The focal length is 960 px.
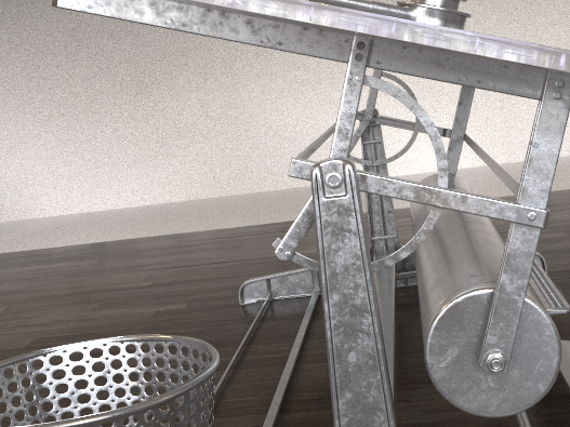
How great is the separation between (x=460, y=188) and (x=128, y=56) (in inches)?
168

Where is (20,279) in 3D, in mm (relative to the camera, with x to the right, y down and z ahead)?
(-1163, 289, 4191)

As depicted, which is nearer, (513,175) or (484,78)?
(484,78)

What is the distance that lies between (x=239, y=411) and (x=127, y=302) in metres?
1.39

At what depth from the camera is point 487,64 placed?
1328 millimetres

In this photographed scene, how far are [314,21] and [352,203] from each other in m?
0.29

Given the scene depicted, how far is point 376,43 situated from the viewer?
1341mm

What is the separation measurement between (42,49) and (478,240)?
525 cm

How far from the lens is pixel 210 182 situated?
21.3 feet

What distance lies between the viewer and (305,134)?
6368 millimetres

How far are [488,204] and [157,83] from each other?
17.4 feet

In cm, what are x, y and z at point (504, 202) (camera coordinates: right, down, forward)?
(30, -2, 132)

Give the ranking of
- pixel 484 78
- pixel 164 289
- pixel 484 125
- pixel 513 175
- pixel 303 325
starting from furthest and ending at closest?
pixel 484 125
pixel 513 175
pixel 164 289
pixel 303 325
pixel 484 78

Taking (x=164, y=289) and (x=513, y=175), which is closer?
(x=164, y=289)

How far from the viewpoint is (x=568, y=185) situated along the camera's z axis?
4.89 m

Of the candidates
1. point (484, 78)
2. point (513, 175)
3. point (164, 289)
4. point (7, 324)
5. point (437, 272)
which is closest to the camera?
point (484, 78)

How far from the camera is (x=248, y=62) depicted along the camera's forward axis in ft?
20.8

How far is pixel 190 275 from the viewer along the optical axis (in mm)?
3761

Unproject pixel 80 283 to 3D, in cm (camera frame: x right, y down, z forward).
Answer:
(-83, 29, 389)

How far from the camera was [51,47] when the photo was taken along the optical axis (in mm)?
6478

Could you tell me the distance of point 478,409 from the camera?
4.68ft

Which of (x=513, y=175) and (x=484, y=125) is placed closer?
(x=513, y=175)

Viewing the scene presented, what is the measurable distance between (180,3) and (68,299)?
2.40 meters
